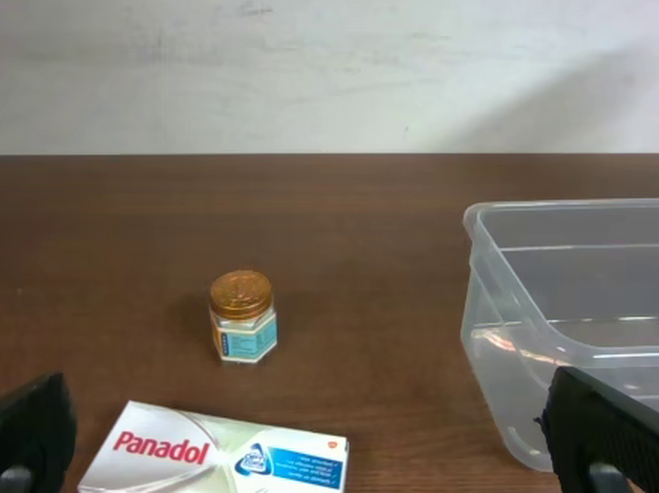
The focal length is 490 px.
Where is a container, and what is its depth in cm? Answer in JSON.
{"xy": [632, 289], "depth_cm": 35.1}
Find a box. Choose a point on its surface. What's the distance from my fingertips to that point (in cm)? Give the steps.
Where the fingertips would meet: pixel (309, 396), depth ≈ 9.5 cm
Box: pixel (173, 450), depth ≈ 23.8 cm
Ahead = object depth − fingertip depth = 23.8 − 9.5 = 14.3 cm
Right of the fingertips ≈ -6.8 cm
Down from the fingertips ≈ 7.7 cm
Straight-line distance = √(ahead² + right² + down²) = √(14.3² + (-6.8)² + 7.7²) = 17.6 cm
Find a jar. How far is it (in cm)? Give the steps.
Position in the image: (241, 290)
Edges: (241, 270), (246, 362)
Size in the image = √((246 − 241)² + (362 − 270)²) = 92 px
True size ≈ 6.0 cm
Distance from the camera = focal length × true size / size in the image = 490 × 6.0 / 92 = 32.0 cm
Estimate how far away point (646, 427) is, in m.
0.069
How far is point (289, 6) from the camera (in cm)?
54.4
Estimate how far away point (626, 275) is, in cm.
34.6
